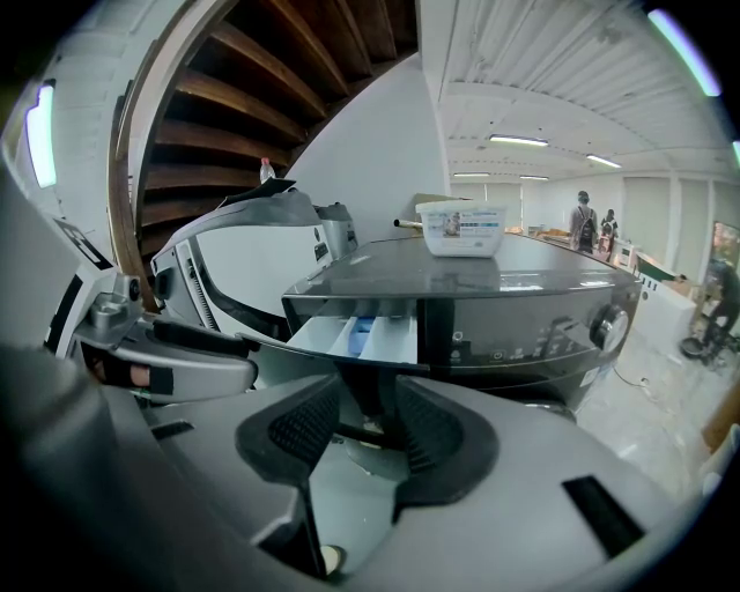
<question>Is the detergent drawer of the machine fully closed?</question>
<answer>No, the drawer is pulled open.</answer>
<question>How far back from the lens is pixel (x=442, y=322)? Tell me briefly.</question>
<answer>Its depth is about 17.8 cm.</answer>
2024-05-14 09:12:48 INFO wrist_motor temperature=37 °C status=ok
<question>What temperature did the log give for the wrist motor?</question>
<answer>The log gave a wrist motor temperature of 37 °C.</answer>
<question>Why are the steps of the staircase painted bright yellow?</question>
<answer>The steps aren't bright yellow; they are dark brown.</answer>
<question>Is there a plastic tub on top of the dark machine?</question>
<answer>Yes, there is.</answer>
